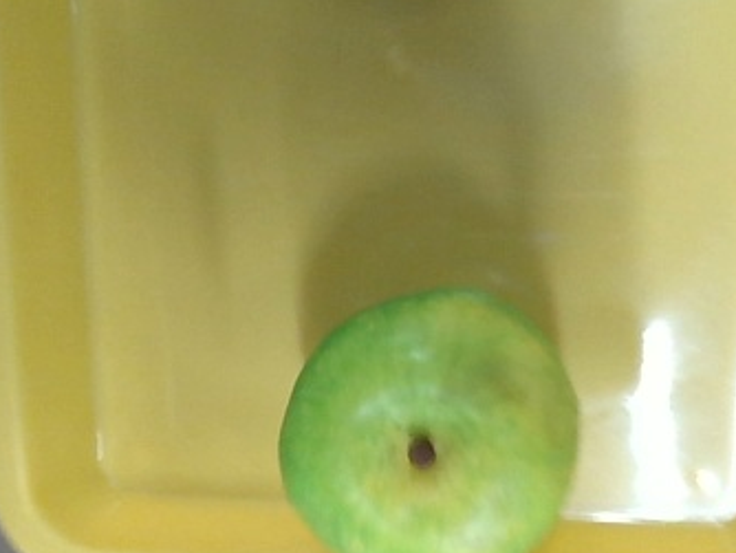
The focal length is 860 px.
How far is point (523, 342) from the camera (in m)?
0.204
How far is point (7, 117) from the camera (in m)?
0.250
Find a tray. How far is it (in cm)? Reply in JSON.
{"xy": [296, 71], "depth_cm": 26.0}
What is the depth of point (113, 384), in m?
0.285
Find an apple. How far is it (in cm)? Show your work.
Location: (428, 439)
Endpoints: (327, 545), (541, 332)
Span in the image = sqrt((541 - 327)**2 + (545 - 332)**2) = 302 px
Actual span ~ 7.4 cm
Depth = focal length * actual span / span in the image = 860 * 7.4 / 302 = 21.1 cm
